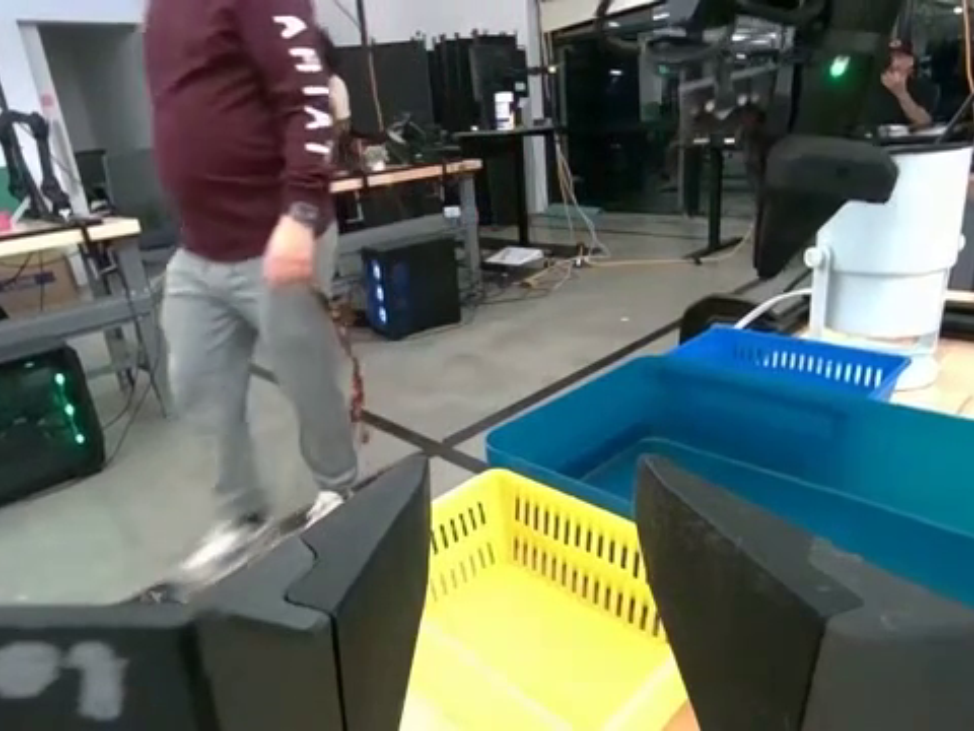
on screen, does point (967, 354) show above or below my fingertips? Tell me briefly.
In the image, point (967, 354) is above the fingertips.
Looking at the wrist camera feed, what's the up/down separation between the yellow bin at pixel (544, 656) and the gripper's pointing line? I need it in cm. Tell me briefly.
Looks like 17.0 centimetres down.
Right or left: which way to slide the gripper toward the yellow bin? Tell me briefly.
right
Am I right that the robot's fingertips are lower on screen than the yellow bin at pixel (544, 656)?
No.
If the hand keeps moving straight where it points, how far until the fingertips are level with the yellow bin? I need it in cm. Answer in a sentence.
It's 14.2 centimetres.
